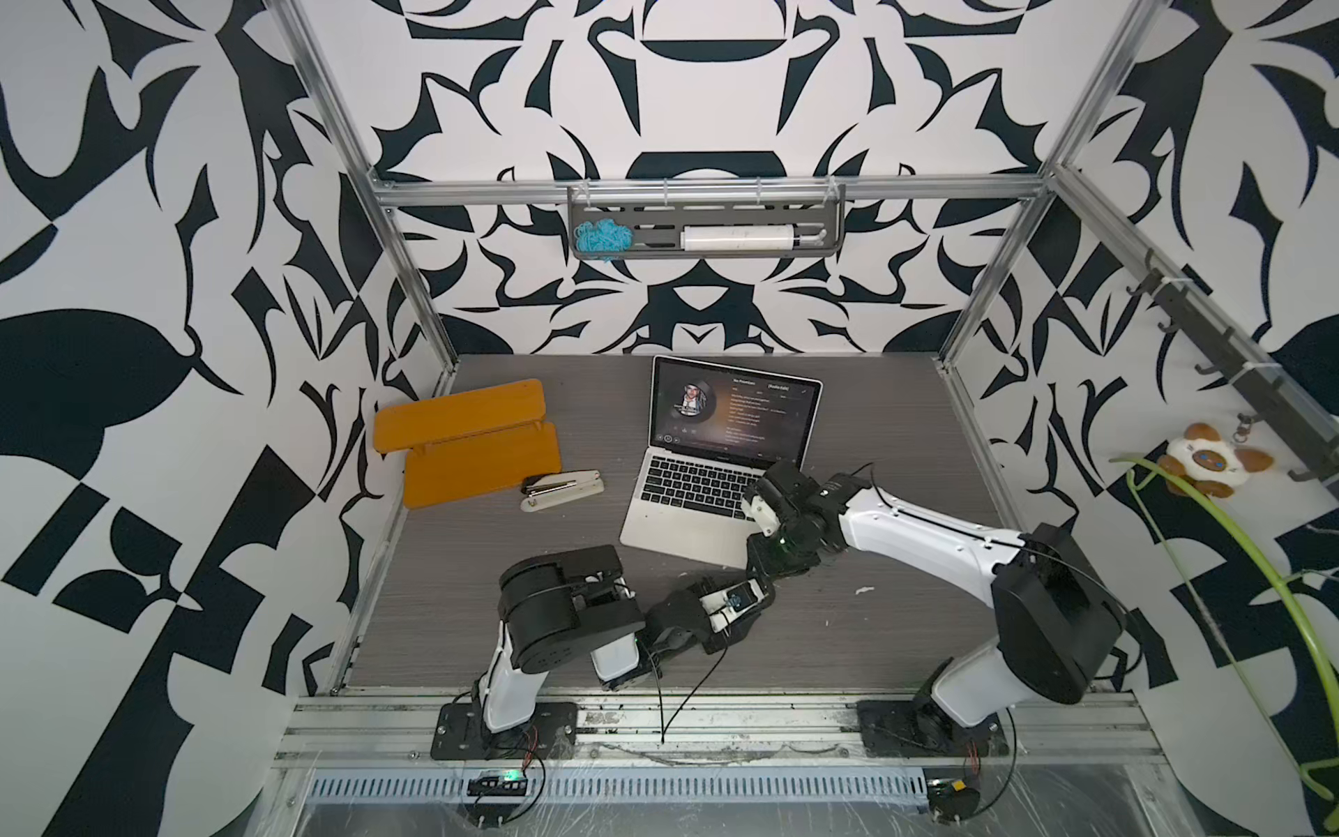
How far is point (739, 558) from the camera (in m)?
0.912
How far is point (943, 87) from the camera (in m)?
0.830
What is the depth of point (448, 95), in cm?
83.4
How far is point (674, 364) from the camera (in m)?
0.947
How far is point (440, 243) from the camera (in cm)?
103.4
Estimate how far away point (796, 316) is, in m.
1.186
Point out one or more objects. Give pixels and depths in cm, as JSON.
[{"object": "black hook rail", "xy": [1310, 432], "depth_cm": 53.4}, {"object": "silver laptop", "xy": [714, 430], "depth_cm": 99.9}, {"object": "green hoop tube", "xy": [1316, 784], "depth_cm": 53.2}, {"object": "brown white plush toy", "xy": [1216, 465], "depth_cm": 60.8}, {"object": "beige black stapler", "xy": [541, 490], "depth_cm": 97.7}, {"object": "white roll on shelf", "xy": [694, 237], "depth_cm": 91.4}]
